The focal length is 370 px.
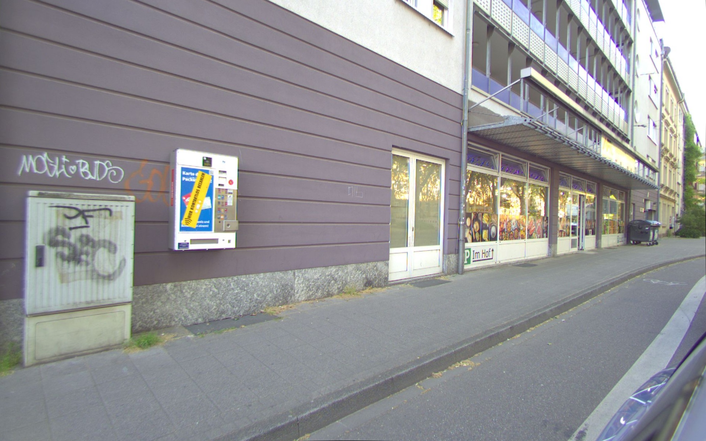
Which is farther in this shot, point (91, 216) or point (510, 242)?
point (510, 242)

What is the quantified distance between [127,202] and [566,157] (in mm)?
12669

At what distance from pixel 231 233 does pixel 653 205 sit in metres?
33.4

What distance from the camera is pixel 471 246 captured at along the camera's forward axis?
28.9 feet

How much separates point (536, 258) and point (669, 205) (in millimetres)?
32252

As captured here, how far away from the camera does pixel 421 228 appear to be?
24.5 ft

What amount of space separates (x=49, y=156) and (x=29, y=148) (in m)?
0.15

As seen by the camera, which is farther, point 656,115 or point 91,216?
point 656,115

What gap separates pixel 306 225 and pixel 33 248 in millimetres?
3002

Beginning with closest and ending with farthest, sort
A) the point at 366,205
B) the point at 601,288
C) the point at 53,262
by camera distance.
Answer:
the point at 53,262
the point at 366,205
the point at 601,288

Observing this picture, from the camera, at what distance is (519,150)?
10327 millimetres

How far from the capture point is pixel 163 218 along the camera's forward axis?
12.9ft

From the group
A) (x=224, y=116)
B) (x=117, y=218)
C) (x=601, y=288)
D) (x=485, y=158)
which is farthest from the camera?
(x=485, y=158)

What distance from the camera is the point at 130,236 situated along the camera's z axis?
3654 mm

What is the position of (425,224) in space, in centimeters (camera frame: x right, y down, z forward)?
(161, 16, 760)

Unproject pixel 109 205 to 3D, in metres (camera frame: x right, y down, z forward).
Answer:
(-2.15, -0.09, 3.29)

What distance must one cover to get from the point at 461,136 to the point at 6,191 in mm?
7591

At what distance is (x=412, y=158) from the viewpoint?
7111 mm

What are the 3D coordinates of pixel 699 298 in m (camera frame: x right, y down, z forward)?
(6.81, 1.55, 7.08)

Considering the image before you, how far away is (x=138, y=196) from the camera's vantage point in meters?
3.77

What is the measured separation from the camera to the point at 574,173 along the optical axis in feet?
46.7

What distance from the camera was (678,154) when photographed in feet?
123

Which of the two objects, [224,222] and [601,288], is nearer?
[224,222]
